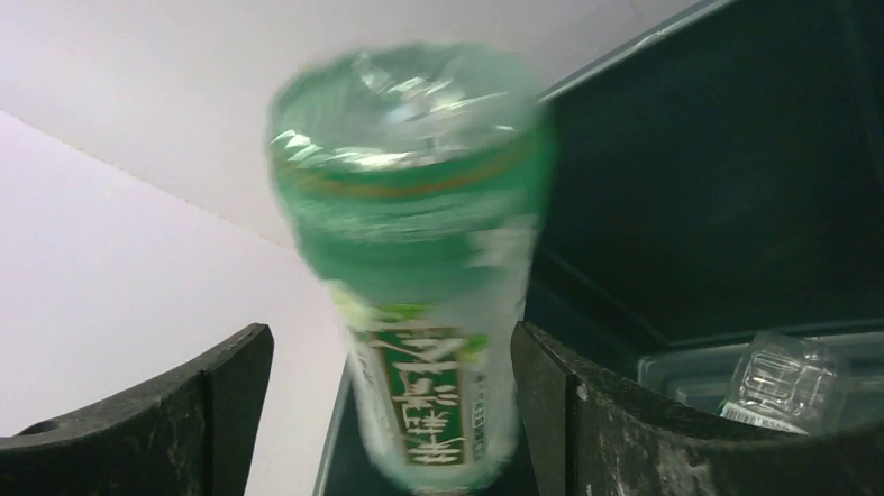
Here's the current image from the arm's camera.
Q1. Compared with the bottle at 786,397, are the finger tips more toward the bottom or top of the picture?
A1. top

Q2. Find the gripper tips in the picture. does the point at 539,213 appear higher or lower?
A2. higher

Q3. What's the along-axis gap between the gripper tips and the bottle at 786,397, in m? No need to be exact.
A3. 0.09

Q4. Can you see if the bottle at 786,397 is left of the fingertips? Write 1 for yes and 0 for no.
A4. 0

